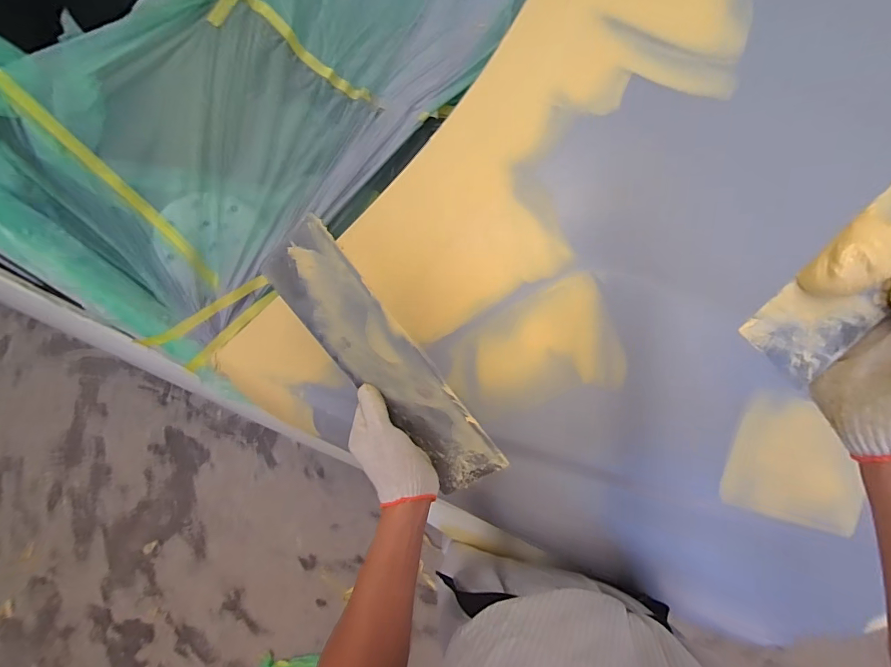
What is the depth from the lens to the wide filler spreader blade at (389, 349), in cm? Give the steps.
Edge pixels: (287, 238), (476, 481)
Physical size parallel to the image plane: about 34.2 cm
Apparent size = sqrt((476 - 287)^2 + (481 - 238)^2) = 308 px
Focal length: about 400 px
Depth = focal length * physical size / apparent size = 400 * 34.2 / 308 = 44.4 cm
